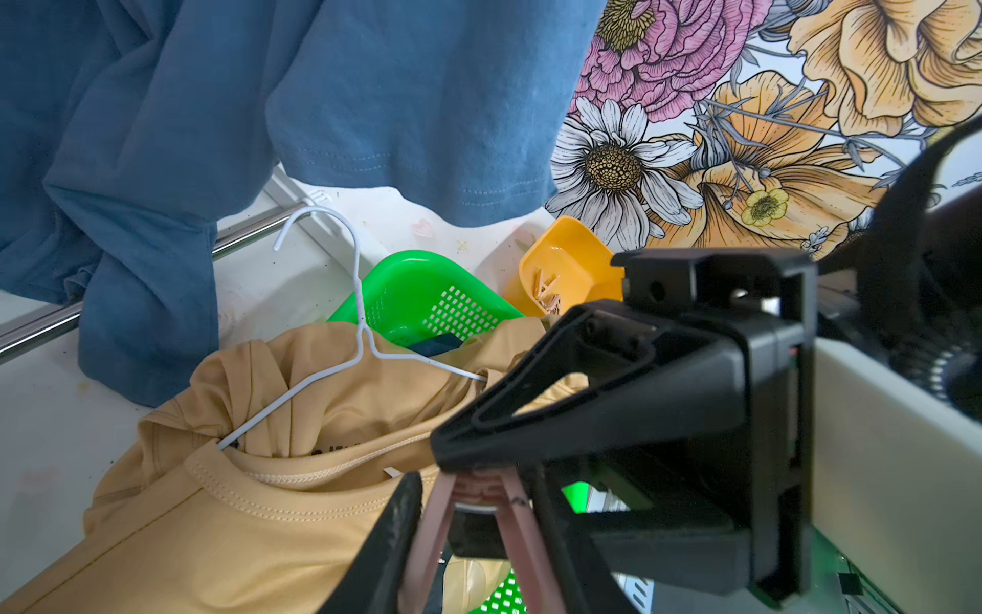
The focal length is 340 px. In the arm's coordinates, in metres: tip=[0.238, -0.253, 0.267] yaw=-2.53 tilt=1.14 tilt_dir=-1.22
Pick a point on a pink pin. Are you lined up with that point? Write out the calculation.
Pink pin: at (432, 526)
Where the gripper would land if lowered vertically: (481, 492)
Gap right in the image: about -0.017 m
Gap up in the image: about -0.008 m
Image right, in the arm's axes = (cos(yaw), sin(yaw)) = (cos(-2.53), sin(-2.53)) = (-0.819, -0.574)
Image up, in the arm's axes = (-sin(yaw), cos(yaw)) = (0.574, -0.819)
Move = gap right * image right + gap up * image up = -0.017 * (-0.819, -0.574) + (-0.008) * (0.574, -0.819) = (0.009, 0.016) m
Target = tip + move = (0.238, -0.253) + (0.009, 0.016) = (0.247, -0.237) m
Distance to move = sqrt(0.009^2 + 0.016^2) = 0.018 m
Lined up (within 0.02 m)? 0.018 < 0.02, so yes
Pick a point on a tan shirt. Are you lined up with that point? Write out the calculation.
Tan shirt: at (239, 505)
Where the gripper would land if lowered vertically: (481, 492)
Gap right in the image: about -0.063 m
Gap up in the image: about 0.006 m, ignoring height (the point only appears below the landing spot because of the viewpoint)
Image right, in the arm's axes = (cos(yaw), sin(yaw)) = (cos(-2.53), sin(-2.53)) = (-0.819, -0.574)
Image up, in the arm's axes = (-sin(yaw), cos(yaw)) = (0.574, -0.819)
Move = gap right * image right + gap up * image up = -0.063 * (-0.819, -0.574) + 0.006 * (0.574, -0.819) = (0.055, 0.031) m
Target = tip + move = (0.238, -0.253) + (0.055, 0.031) = (0.293, -0.222) m
Distance to move = sqrt(0.055^2 + 0.031^2) = 0.063 m
Lined up (within 0.02 m)? 0.063 >= 0.02, so no
